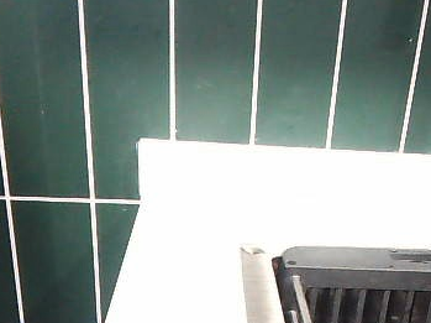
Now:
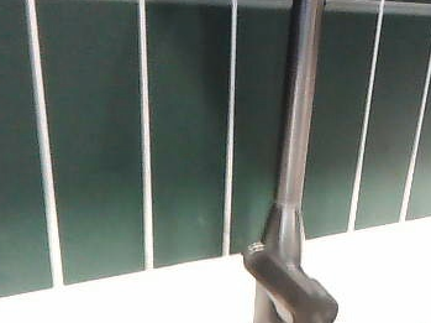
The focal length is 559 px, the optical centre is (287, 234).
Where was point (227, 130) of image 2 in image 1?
out of view
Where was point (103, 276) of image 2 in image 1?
[362, 148]
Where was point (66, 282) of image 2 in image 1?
[333, 146]
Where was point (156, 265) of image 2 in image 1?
[406, 150]
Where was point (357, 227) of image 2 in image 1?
out of view
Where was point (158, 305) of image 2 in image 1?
[403, 183]
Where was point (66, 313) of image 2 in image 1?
[329, 169]
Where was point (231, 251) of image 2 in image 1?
out of view
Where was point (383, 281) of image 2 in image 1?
out of view
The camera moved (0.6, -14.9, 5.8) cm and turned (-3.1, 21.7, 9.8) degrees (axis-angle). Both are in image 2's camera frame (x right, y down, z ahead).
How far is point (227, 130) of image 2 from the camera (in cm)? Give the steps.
Same point in image 1: out of view, so can't triangulate
Depth by eye ≈ 50.1 cm
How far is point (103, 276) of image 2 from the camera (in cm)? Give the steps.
Same point in image 1: (362, 148)
Lens distortion: small
Without the rotation = (362, 148) rotated by (3.1, -21.7, -9.8) degrees = (128, 120)
Disparity in y = 120 - 276 = -156 px
Pixels from centre = 120 - 234 = -114 px
Depth = (focal length · move down - pixels from centre · move ahead) / disparity = (559 · (-14.9) - (-114) · 5.8) / (-156) = (-8329.1 - (-661.2)) / (-156) = -7667.9 / (-156) = 49.2 cm
